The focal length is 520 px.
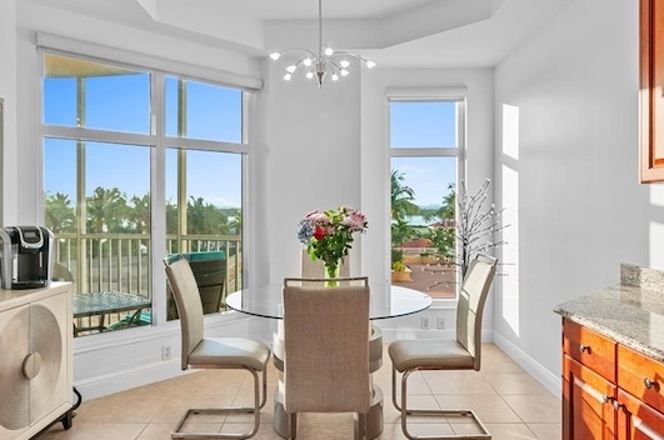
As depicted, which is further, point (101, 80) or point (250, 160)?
point (250, 160)

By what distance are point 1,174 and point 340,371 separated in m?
2.37

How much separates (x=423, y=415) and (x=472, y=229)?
2.12 m

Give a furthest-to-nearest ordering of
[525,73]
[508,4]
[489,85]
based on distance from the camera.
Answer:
[489,85]
[525,73]
[508,4]

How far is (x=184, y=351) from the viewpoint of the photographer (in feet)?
9.91

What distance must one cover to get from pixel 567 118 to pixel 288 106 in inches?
89.5

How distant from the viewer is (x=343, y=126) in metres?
4.64

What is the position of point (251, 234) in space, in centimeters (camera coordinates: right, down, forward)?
(-73, 13, 470)

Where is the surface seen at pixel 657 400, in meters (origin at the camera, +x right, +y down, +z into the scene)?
(1.00, 0.56, 1.63)

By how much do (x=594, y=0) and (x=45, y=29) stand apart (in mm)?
3532

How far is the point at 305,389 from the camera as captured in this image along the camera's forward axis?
97.9 inches

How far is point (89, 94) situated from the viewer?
3.80 meters

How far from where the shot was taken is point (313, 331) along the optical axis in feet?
7.99

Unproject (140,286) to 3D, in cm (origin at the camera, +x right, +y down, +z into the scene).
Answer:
(-151, 53, 408)

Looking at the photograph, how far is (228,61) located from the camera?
4.47 metres

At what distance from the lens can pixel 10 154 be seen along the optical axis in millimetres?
3237

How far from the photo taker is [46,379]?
2.87m

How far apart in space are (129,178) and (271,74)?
5.09 ft

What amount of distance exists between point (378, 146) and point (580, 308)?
3.09m

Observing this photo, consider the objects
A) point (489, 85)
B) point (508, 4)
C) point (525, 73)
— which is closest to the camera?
point (508, 4)

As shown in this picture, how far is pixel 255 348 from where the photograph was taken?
3.13 m

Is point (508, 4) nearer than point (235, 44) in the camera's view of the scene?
Yes

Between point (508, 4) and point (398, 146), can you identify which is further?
point (398, 146)
